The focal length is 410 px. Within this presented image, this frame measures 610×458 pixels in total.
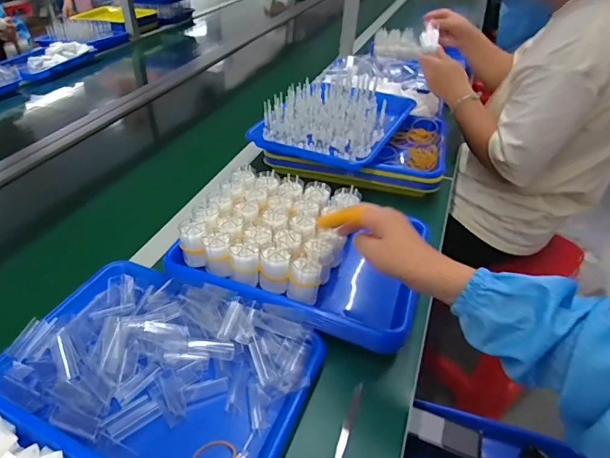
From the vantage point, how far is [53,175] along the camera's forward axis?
169.7cm

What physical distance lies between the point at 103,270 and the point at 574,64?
0.856 metres

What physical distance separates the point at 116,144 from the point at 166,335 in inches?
70.12

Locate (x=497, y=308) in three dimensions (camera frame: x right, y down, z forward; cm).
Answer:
(16.5, 7.2, 39.3)

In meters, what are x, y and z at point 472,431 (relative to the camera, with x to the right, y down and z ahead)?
(0.262, 0.327, 0.697)

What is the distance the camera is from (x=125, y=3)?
1.757 m

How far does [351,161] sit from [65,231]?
4.247ft

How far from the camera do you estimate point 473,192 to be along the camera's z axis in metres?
1.047

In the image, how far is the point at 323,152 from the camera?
0.777 m

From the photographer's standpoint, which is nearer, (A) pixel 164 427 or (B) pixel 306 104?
(A) pixel 164 427

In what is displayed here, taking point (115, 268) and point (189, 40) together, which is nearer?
point (115, 268)

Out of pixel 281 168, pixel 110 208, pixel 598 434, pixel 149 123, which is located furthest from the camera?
pixel 149 123

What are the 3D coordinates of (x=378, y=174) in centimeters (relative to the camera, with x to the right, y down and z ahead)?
(12.4, -9.7, 77.7)

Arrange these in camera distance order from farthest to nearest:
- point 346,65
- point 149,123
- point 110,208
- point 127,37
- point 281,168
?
point 149,123
point 127,37
point 110,208
point 346,65
point 281,168

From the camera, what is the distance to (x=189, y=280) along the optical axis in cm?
54.5

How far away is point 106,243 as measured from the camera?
1576 mm

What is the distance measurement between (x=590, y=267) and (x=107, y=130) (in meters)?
2.093

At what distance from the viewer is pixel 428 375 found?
3.991 ft

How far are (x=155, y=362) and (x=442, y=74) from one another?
36.23 inches

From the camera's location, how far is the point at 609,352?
0.347 meters

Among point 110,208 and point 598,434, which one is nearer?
point 598,434

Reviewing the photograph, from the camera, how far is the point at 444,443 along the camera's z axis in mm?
669

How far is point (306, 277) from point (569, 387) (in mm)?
263
